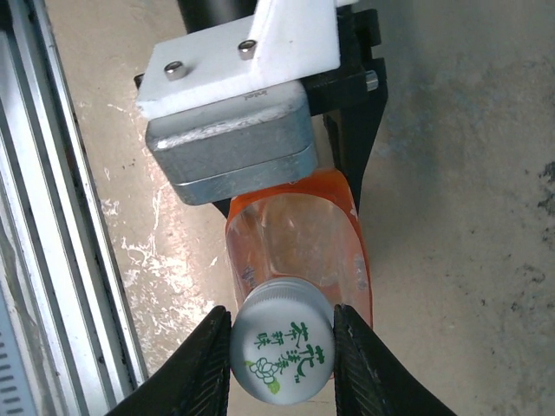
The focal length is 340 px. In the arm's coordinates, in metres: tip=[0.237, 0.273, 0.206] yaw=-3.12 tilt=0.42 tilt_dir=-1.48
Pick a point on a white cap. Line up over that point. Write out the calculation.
White cap: at (282, 354)
Where the gripper would land: (282, 321)
Error right in the picture ~ 0.000 m
Error up in the picture ~ -0.008 m
Picture right, in the arm's axes = (cos(yaw), sin(yaw)) = (cos(-3.12), sin(-3.12)) = (-1.000, -0.022)
Picture up, in the arm's axes = (-sin(yaw), cos(yaw)) = (0.022, -1.000)
Move = error right * picture right + error up * picture up = 0.000 * (-1.000, -0.022) + (-0.008) * (0.022, -1.000) = (0.000, 0.008) m
Target = tip + move = (0.237, 0.273) + (0.000, 0.008) = (0.237, 0.281) m
Distance to move = sqrt(0.000**2 + 0.008**2) = 0.008 m
Lined up already (within 0.02 m)? 0.008 < 0.02, so yes
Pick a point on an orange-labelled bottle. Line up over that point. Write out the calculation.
Orange-labelled bottle: at (299, 230)
Where the gripper would land: (282, 321)
Error right in the picture ~ 0.005 m
Error up in the picture ~ 0.017 m
Picture right, in the arm's axes = (cos(yaw), sin(yaw)) = (cos(-3.12), sin(-3.12)) = (-1.000, -0.022)
Picture up, in the arm's axes = (-sin(yaw), cos(yaw)) = (0.022, -1.000)
Move = error right * picture right + error up * picture up = 0.005 * (-1.000, -0.022) + 0.017 * (0.022, -1.000) = (-0.005, -0.017) m
Target = tip + move = (0.237, 0.273) + (-0.005, -0.017) = (0.232, 0.256) m
Distance to move = sqrt((-0.005)**2 + (-0.017)**2) = 0.018 m
Lined up already (within 0.02 m)? 0.018 < 0.02, so yes
